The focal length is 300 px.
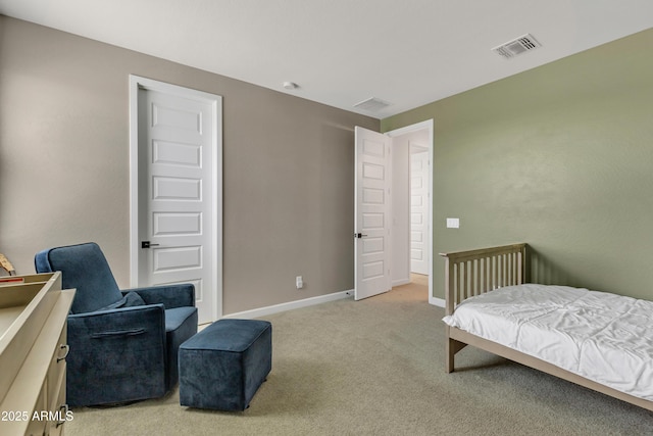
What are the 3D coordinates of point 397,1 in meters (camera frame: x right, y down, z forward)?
(0.49, -1.51, 2.09)

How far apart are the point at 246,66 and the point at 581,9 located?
279 cm

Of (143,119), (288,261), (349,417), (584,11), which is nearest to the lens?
(349,417)

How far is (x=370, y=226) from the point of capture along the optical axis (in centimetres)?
421

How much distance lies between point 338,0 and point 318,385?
266cm

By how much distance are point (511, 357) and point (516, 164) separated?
83.3 inches

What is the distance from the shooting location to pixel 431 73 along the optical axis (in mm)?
3143

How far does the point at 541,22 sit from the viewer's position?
2303 millimetres

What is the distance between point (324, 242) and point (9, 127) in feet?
10.4

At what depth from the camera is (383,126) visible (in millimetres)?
4699

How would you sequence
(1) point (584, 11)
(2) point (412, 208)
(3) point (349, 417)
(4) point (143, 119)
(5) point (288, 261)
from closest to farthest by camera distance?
(3) point (349, 417) < (1) point (584, 11) < (4) point (143, 119) < (5) point (288, 261) < (2) point (412, 208)

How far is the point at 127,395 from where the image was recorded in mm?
1826

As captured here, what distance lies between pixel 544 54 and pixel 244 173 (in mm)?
3172

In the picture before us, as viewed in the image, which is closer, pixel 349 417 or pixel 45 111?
pixel 349 417

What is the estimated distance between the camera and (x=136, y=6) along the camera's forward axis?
2162mm

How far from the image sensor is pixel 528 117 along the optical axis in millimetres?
3100

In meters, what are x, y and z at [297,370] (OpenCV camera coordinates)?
(-0.22, 1.15, 2.26)

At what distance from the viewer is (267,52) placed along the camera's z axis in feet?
9.04

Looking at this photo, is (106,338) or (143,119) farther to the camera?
(143,119)

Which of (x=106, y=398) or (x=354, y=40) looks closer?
(x=106, y=398)

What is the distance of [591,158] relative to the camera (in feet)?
8.84

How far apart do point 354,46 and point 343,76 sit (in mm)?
572

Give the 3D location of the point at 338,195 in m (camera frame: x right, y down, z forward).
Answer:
(0.16, -0.32, 4.21)
